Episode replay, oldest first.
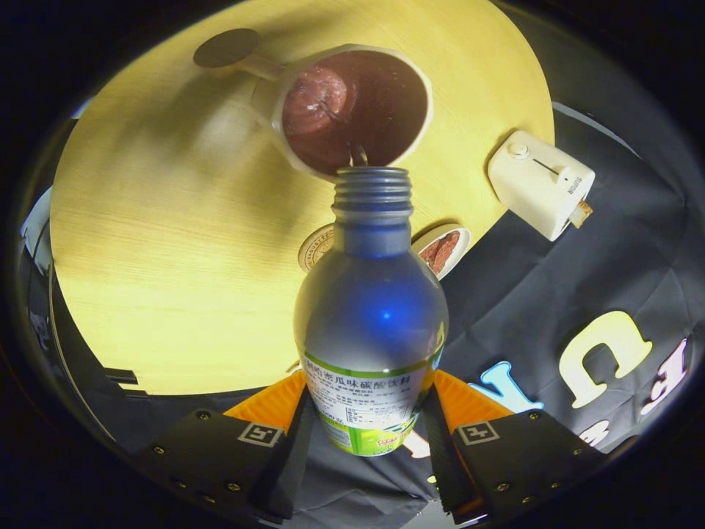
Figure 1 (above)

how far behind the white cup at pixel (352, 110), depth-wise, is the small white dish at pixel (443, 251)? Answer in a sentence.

The depth offset of the small white dish at pixel (443, 251) relative to the white cup at pixel (352, 110) is 30.7 centimeters.

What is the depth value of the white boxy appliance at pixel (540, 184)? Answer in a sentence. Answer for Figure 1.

In camera coordinates, the white boxy appliance at pixel (540, 184) has a depth of 27.2 centimeters.

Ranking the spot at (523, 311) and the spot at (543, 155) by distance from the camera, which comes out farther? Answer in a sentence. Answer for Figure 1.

Of the spot at (523, 311) and the spot at (543, 155), the one sitting further away is the spot at (523, 311).

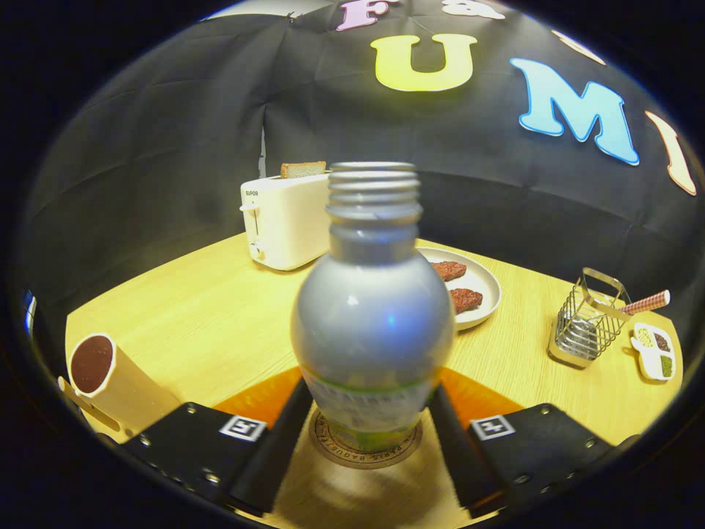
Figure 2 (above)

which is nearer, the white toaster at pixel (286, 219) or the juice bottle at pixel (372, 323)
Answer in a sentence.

Of the juice bottle at pixel (372, 323) and the white toaster at pixel (286, 219), the one nearer the lens is the juice bottle.

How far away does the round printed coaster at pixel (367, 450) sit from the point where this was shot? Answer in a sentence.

The round printed coaster at pixel (367, 450) sits 11.2 centimeters from the camera.

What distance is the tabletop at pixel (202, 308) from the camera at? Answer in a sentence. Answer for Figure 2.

In camera coordinates, the tabletop at pixel (202, 308) has a depth of 32.6 centimeters.

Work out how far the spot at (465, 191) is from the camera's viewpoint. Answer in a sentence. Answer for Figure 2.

The spot at (465, 191) lies at roughly 48.5 centimeters from the camera.

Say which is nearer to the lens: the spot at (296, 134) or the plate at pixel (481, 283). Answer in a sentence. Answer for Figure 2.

In the comparison between the spot at (296, 134) and the plate at pixel (481, 283), the closer to the camera is the plate at pixel (481, 283).

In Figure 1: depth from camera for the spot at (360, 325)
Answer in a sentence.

The camera is separated from the spot at (360, 325) by 7.4 centimeters.

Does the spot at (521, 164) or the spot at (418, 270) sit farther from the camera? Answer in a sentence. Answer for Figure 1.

For the spot at (521, 164) versus the spot at (418, 270), the deeper object is the spot at (521, 164).

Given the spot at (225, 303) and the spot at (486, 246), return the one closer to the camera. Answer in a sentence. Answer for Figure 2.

Of the spot at (225, 303) and the spot at (486, 246), the lower depth value goes to the spot at (225, 303).

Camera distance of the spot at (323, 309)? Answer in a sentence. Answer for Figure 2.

The distance between the lens and the spot at (323, 309) is 7.3 centimeters.

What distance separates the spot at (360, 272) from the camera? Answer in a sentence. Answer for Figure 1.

In camera coordinates, the spot at (360, 272) has a depth of 7.9 centimeters.

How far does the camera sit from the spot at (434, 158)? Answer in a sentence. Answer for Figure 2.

Seen from the camera, the spot at (434, 158) lies at a depth of 50.1 centimeters.

